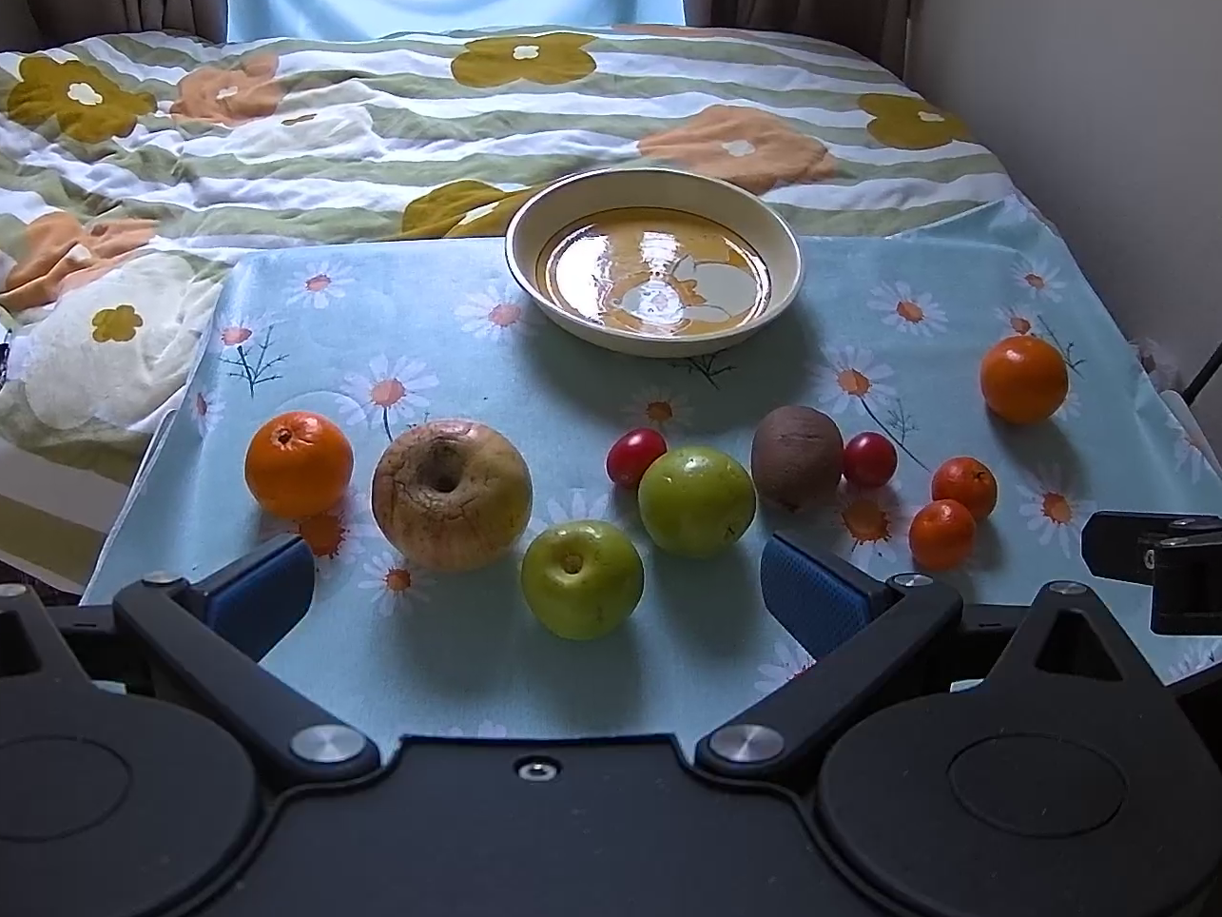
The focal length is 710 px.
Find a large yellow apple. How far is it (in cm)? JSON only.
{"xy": [452, 496], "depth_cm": 30.3}
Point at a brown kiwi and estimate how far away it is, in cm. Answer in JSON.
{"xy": [797, 458], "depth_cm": 33.6}
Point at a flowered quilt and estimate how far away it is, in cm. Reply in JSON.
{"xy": [359, 139], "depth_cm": 105.0}
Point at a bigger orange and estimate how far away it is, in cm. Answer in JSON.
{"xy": [1022, 377], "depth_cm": 35.9}
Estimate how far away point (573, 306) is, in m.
0.461
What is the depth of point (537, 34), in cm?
129.7
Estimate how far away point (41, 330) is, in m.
0.738
